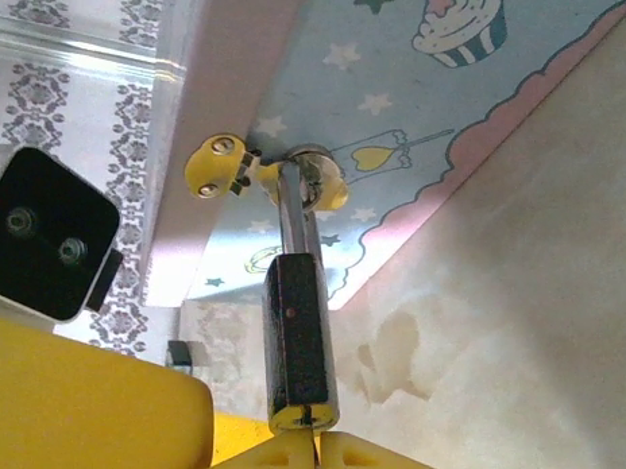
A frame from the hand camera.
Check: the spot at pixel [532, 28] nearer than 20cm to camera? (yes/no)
yes
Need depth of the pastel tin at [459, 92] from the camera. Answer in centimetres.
11.2cm
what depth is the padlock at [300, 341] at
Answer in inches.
3.6in
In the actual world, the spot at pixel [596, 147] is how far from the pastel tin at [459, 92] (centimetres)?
2.9cm
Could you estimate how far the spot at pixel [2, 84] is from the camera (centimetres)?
70.1cm
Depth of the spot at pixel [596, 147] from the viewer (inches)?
4.0in
